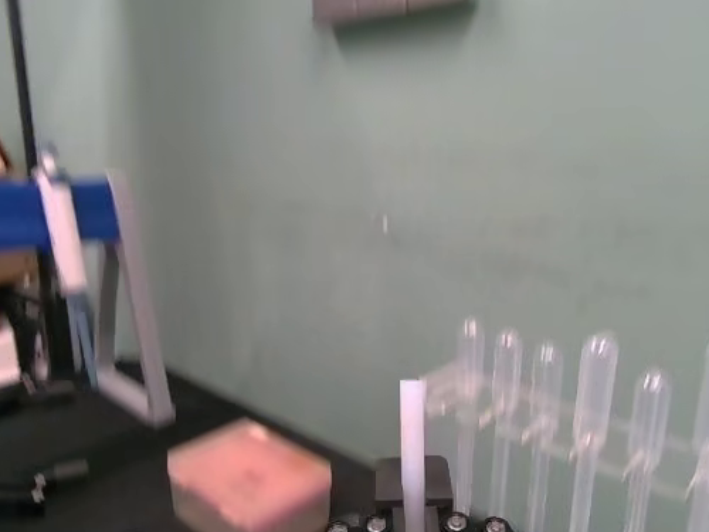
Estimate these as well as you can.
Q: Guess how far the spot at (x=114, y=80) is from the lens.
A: 1324 millimeters
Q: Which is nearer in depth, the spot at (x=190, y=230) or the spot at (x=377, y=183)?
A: The spot at (x=377, y=183)
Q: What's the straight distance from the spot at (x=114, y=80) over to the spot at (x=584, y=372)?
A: 1361 millimeters
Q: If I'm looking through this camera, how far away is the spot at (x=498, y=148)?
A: 693 millimeters
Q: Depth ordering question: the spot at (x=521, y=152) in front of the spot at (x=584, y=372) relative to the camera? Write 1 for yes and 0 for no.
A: 0
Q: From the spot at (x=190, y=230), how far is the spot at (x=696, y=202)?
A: 952 millimeters
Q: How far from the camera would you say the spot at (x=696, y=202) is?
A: 552 millimeters
